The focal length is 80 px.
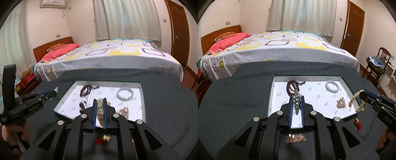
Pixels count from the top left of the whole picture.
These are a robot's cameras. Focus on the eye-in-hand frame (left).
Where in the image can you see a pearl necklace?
(100, 110)

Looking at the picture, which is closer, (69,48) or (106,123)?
(106,123)

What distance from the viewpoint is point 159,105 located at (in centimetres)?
20.9

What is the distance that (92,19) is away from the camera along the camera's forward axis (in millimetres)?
1463

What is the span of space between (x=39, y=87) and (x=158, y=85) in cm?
83.6

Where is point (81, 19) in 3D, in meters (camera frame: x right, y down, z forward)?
(-0.505, -1.746, 1.524)

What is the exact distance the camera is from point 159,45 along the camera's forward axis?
126.0 cm

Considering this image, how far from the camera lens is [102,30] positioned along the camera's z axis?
1.539m

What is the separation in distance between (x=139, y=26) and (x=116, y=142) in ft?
6.240

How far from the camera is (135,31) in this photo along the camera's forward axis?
50.37 inches

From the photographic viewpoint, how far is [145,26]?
1.088 metres

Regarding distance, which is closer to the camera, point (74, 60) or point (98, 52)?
point (74, 60)

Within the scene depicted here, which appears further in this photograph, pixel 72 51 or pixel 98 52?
pixel 72 51

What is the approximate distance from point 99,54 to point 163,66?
52.8cm

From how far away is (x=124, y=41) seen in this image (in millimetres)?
1312

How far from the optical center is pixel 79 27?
169.2 centimetres

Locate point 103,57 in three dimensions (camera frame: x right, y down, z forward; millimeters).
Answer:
(26, -187, 545)

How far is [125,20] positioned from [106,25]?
498 millimetres
